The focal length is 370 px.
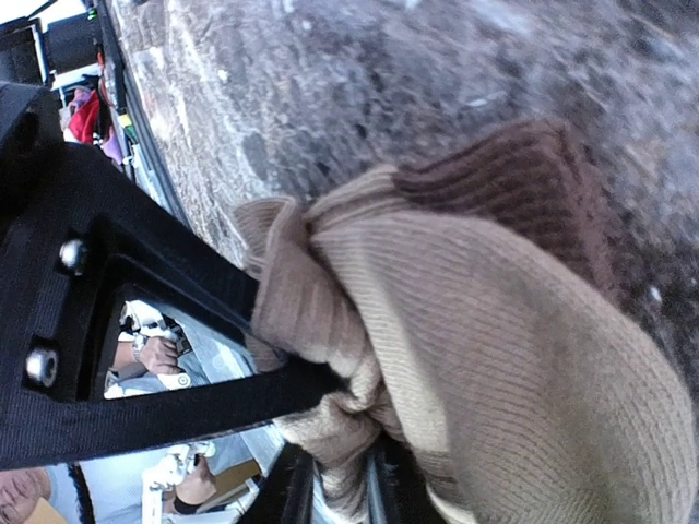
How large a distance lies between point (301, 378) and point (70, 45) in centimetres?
41.2

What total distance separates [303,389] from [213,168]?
106mm

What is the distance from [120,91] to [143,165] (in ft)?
0.27

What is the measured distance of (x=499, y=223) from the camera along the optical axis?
1.95 inches

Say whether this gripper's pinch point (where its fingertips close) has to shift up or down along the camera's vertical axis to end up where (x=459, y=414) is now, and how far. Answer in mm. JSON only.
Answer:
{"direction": "up", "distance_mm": 27}

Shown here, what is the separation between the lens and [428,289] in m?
0.06

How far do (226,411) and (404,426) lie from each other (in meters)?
0.03

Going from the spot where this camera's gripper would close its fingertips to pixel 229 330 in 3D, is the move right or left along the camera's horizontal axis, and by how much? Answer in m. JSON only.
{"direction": "left", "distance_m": 0.028}

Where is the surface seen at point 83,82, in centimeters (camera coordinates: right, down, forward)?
(-47.7, -33.5, 52.9)

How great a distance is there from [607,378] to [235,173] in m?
0.12

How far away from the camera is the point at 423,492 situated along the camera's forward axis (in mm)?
65

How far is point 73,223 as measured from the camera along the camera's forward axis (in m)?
0.06

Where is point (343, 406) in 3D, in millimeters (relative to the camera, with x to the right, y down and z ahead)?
(1, 32, 79)

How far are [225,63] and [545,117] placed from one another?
97 millimetres

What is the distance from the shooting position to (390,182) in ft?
0.21

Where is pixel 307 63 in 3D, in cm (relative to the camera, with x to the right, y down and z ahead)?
(-0.7, -4.1, 7.0)

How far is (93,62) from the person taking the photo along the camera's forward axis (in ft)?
1.00

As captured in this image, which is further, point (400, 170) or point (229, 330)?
point (229, 330)

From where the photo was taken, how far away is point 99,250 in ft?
0.22

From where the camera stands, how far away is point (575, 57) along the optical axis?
31mm

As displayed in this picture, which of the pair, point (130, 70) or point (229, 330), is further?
point (130, 70)

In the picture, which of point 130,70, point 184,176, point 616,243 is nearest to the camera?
point 616,243

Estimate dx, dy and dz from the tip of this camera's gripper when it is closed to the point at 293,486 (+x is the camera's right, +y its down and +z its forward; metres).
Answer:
(-0.010, -0.005, -0.025)

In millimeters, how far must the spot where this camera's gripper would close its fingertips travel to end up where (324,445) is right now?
19

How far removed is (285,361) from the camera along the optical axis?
0.08 metres

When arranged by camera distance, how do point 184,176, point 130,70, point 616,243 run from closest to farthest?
point 616,243
point 184,176
point 130,70

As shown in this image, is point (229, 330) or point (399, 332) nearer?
point (399, 332)
